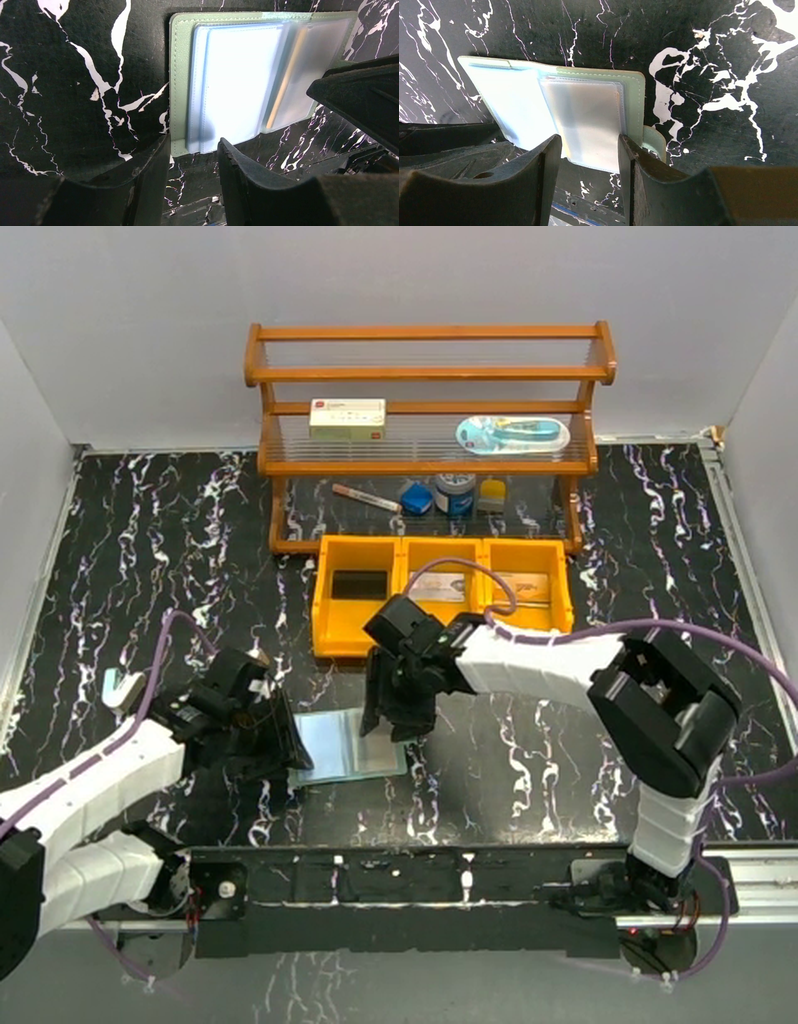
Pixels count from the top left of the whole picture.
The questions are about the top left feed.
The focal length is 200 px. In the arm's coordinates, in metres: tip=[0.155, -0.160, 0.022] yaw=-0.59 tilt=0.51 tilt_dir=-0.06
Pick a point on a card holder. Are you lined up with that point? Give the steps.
Card holder: at (178, 84)
Spot straight below the gripper: (190, 135)
Gap right in the picture ≈ -0.005 m
Gap up in the picture ≈ 0.042 m
Picture right, in the arm's axes = (cos(yaw), sin(yaw)) = (cos(-0.59), sin(-0.59)) = (0.831, -0.556)
Picture up, in the arm's axes = (-sin(yaw), cos(yaw)) = (0.556, 0.831)
Move = gap right · picture right + gap up · picture up = -0.005 · (0.831, -0.556) + 0.042 · (0.556, 0.831) = (0.019, 0.038) m
Goal = tip + move = (0.155, -0.160) + (0.019, 0.038) = (0.174, -0.122) m
Length of the move = √(0.019² + 0.038²) = 0.042 m
Lined up (within 0.02 m)? 0.042 ≥ 0.02, so no
